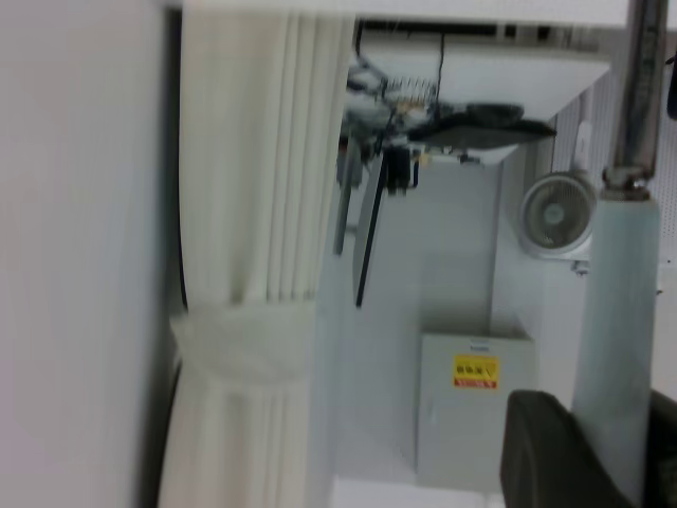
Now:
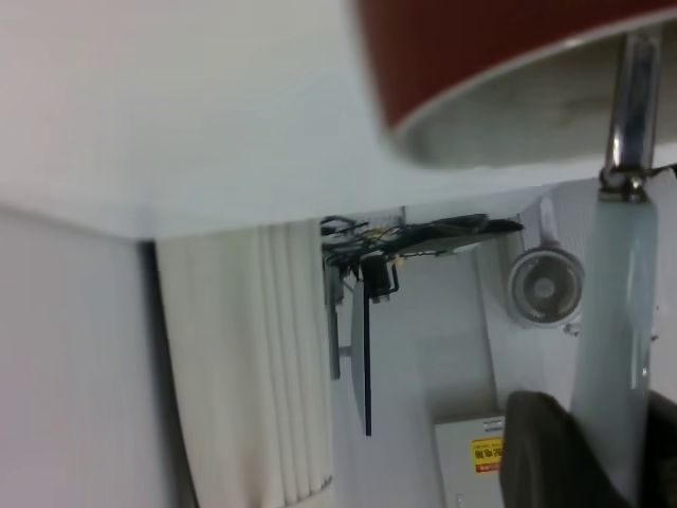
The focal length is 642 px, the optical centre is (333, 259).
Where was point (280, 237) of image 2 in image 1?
[309, 34]
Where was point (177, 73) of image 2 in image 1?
out of view
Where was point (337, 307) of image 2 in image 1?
[353, 189]
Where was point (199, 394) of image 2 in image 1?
[201, 171]
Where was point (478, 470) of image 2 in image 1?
[456, 383]
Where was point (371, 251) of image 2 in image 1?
[397, 136]
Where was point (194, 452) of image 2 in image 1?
[187, 226]
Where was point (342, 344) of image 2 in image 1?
[349, 223]
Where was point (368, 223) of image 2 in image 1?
[401, 87]
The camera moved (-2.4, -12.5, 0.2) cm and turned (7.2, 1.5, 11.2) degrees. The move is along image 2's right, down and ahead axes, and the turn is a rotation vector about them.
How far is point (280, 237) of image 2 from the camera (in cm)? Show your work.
Match in image 1: (309, 34)
Lens distortion: small
With the camera's turn undone = (309, 34) rotated by (-7.2, -1.5, -11.2) degrees = (259, 130)
Disparity in y = 130 - 237 = -107 px
Pixels from centre = 130 - 259 = -129 px
Depth = (focal length * move down - pixels from centre * move ahead) / disparity = (642 * (-12.5) - (-129) * 0.2) / (-107) = (-8025 - (-25.8)) / (-107) = -7999.2 / (-107) = 74.8 cm
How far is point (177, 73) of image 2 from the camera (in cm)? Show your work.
Match in image 1: out of view, so can't triangulate
Depth by eye ~ 27.2 cm
